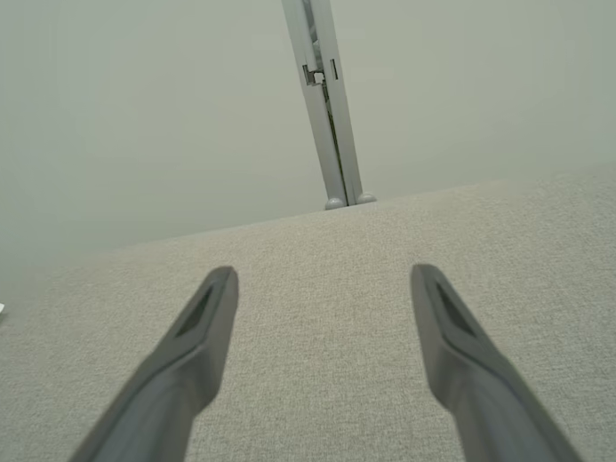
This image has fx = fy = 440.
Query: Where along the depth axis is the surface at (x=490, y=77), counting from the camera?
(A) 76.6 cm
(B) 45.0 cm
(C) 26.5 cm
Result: A
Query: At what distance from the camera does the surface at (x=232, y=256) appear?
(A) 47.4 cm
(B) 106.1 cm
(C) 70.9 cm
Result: A
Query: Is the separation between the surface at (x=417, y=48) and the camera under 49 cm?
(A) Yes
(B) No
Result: B
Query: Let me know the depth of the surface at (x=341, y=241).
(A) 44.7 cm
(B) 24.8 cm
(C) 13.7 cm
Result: A
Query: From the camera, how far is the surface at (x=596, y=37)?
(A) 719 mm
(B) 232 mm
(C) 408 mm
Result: A
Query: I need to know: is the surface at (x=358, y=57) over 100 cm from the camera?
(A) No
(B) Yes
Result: A
